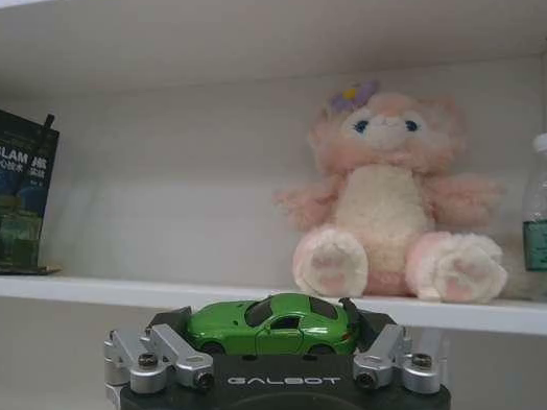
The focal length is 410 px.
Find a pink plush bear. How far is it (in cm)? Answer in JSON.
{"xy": [385, 148], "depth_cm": 46.4}
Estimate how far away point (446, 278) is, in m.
0.35
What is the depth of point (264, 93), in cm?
64.1
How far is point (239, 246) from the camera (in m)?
0.62
